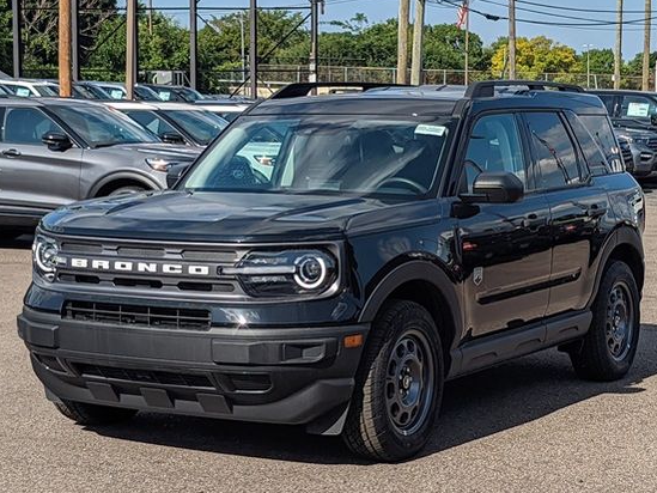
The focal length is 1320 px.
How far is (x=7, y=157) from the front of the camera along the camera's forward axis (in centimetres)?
1544

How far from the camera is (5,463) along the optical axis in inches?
251

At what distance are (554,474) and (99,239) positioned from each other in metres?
2.42

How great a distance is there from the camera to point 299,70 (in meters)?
63.0

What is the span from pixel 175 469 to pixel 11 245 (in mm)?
10436

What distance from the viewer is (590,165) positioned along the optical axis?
8.65 m

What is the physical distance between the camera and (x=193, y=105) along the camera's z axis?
2173 centimetres

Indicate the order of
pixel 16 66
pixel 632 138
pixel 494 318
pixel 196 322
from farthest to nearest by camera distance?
pixel 16 66
pixel 632 138
pixel 494 318
pixel 196 322

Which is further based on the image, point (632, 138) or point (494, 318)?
point (632, 138)

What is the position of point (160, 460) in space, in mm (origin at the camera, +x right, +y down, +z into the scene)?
(-822, 1048, 6474)

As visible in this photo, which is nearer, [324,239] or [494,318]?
[324,239]

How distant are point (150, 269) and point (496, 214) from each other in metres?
2.11

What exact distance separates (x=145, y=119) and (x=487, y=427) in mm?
12982

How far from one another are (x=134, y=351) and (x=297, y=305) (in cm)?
78

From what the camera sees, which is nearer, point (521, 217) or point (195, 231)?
point (195, 231)

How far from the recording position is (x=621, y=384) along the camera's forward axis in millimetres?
8465

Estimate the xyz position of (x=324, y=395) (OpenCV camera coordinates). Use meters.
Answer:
(-0.02, 0.67, 5.97)

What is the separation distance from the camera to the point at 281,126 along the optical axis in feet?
25.3

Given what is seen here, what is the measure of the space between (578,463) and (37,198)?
10023mm

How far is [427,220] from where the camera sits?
21.9 feet

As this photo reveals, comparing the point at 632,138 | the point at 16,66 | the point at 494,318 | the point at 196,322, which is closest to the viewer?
the point at 196,322

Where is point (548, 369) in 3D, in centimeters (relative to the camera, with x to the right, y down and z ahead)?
(151, 84, 905)

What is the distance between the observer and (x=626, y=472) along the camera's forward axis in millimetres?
6288
